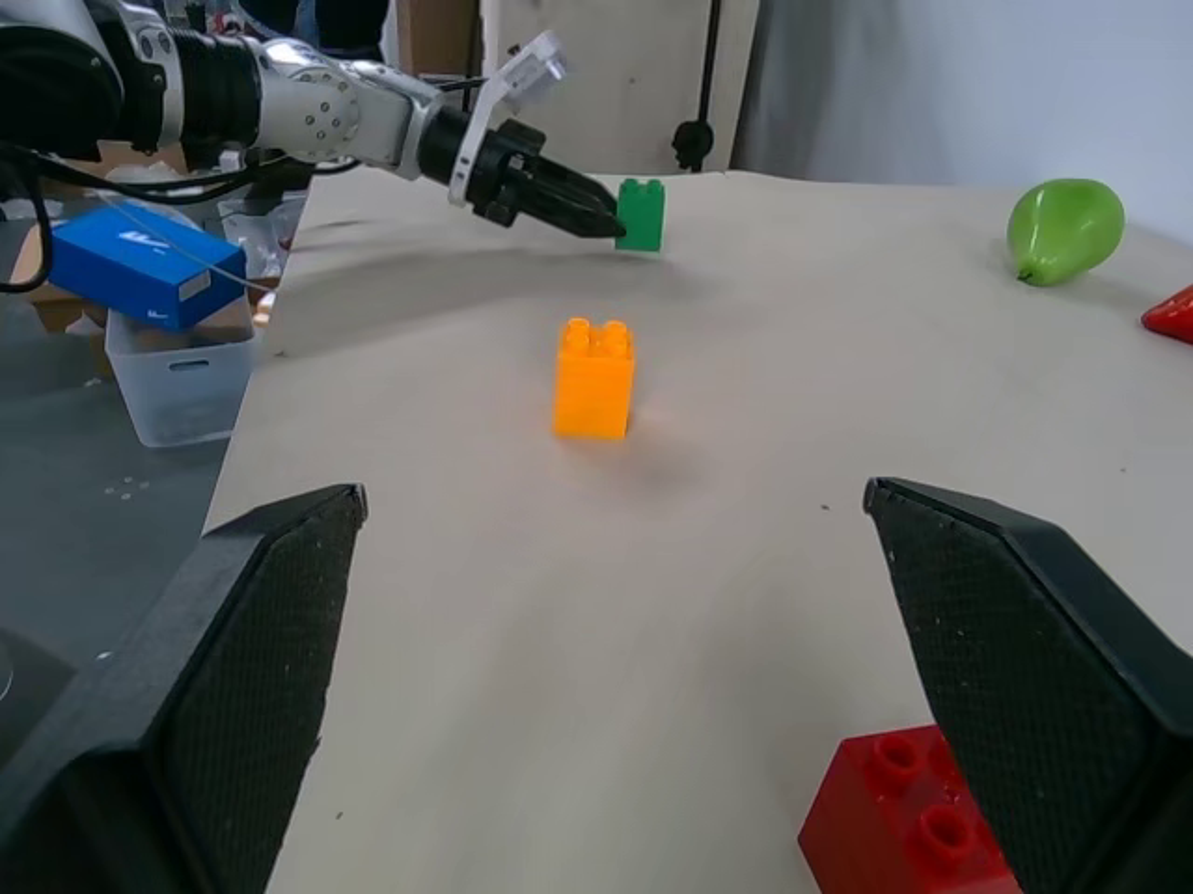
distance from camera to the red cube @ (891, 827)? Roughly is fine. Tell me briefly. Looks like 136 millimetres.
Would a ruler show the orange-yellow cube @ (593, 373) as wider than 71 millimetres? no
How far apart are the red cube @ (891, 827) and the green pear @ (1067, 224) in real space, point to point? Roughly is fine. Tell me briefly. Around 557 millimetres, point to point.
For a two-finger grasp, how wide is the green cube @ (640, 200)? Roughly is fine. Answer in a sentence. That'd be about 32 millimetres.
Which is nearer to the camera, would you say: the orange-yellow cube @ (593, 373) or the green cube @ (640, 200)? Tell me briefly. The orange-yellow cube.
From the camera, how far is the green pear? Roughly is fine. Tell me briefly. 539 millimetres, roughly.
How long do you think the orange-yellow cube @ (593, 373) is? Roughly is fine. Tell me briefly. About 46 millimetres, I think.
